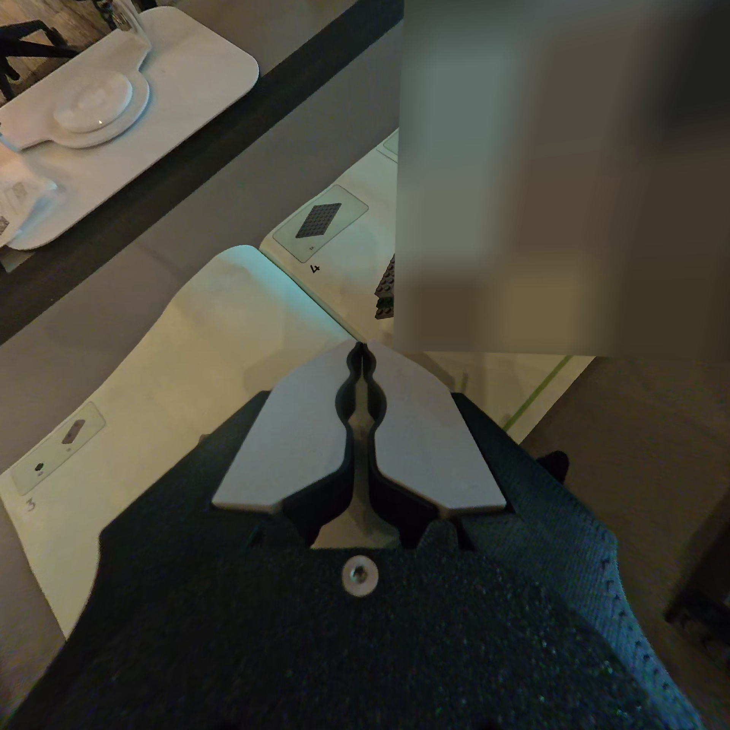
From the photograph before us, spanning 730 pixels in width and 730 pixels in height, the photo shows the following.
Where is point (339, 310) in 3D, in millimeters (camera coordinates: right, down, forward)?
(-14, -30, 168)

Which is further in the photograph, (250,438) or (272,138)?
(272,138)

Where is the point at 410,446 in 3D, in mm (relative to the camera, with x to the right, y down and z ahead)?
(12, 21, 77)

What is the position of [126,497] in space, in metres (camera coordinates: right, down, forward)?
(-0.118, 0.066, 0.152)

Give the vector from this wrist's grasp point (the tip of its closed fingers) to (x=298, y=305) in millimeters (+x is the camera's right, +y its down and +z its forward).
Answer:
(-34, -22, 18)

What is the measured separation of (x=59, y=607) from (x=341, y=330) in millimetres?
186

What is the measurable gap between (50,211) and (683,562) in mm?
405

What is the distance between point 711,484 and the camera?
5.02 inches

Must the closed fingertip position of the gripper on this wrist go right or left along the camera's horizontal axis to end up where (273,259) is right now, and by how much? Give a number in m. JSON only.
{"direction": "left", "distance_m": 0.053}

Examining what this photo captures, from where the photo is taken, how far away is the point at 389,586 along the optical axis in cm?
4.8

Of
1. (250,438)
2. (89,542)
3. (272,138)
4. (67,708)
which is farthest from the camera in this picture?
(272,138)

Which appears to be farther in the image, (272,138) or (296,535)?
(272,138)

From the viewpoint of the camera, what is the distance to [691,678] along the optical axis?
4.37 inches

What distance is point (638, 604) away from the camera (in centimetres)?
11.9

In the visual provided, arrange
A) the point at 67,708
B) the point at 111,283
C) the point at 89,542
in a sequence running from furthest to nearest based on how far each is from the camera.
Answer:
the point at 111,283 > the point at 89,542 > the point at 67,708

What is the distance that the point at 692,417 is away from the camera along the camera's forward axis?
0.14 metres

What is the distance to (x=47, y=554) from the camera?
0.493 ft

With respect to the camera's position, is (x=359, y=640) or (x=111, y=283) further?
(x=111, y=283)

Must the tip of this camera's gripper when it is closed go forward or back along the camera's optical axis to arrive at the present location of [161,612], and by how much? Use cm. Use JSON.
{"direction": "back", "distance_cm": 9.9}

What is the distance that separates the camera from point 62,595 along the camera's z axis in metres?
0.14

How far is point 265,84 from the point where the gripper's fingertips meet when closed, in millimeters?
237

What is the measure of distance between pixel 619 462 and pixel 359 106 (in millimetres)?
266

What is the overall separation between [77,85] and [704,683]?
0.51 meters

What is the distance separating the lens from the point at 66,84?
0.25 meters

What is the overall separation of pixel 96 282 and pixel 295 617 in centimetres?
24.2

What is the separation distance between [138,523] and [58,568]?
6.00 inches

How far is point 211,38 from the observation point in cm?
25.4
